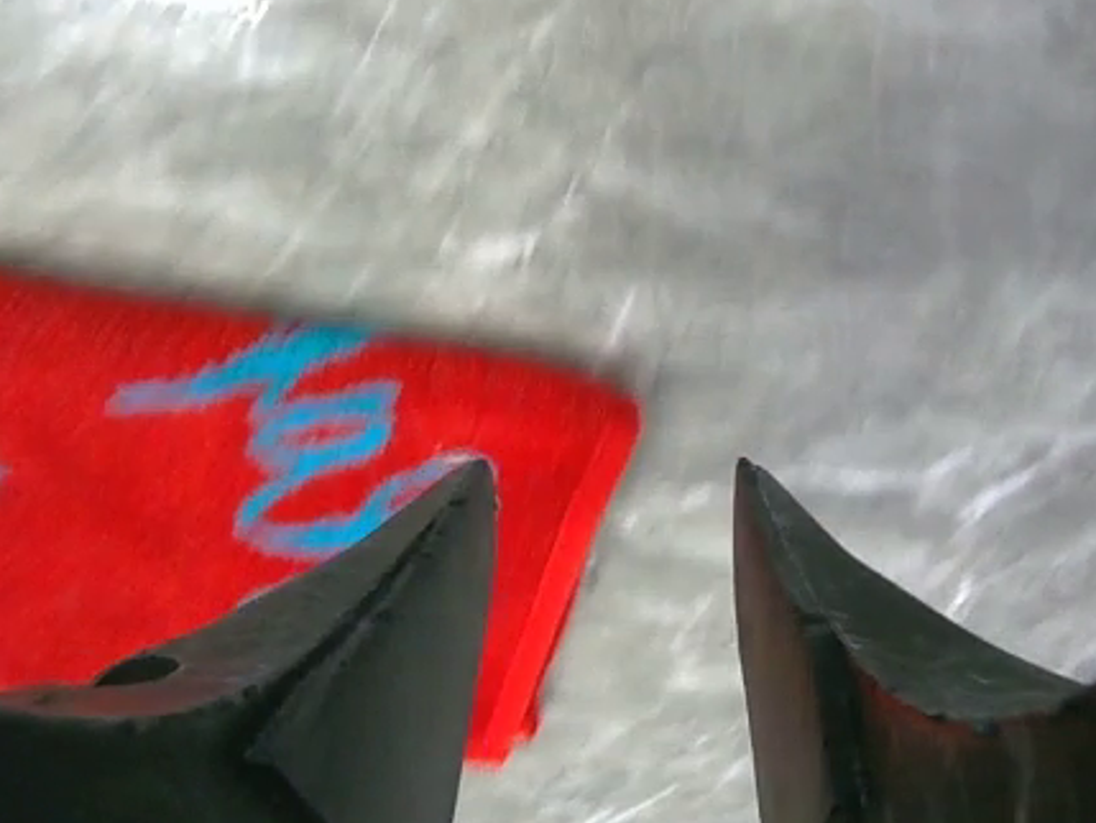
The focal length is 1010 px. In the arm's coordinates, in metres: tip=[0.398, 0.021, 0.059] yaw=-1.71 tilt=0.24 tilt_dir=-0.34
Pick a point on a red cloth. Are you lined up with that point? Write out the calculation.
Red cloth: at (60, 471)
Going straight down, the gripper lands at: (607, 309)
Error right in the picture ≈ -0.110 m
Error up in the picture ≈ -0.031 m
Picture right, in the arm's axes = (cos(yaw), sin(yaw)) = (cos(-1.71), sin(-1.71)) = (-0.139, -0.990)
Picture up, in the arm's axes = (-sin(yaw), cos(yaw)) = (0.990, -0.139)
Move = error right * picture right + error up * picture up = -0.110 * (-0.139, -0.990) + (-0.031) * (0.990, -0.139) = (-0.015, 0.113) m
Target = tip + move = (0.398, 0.021) + (-0.015, 0.113) = (0.383, 0.134) m
Length of the move = sqrt((-0.015)^2 + 0.113^2) = 0.114 m
Lined up (within 0.02 m)? 0.114 >= 0.02, so no
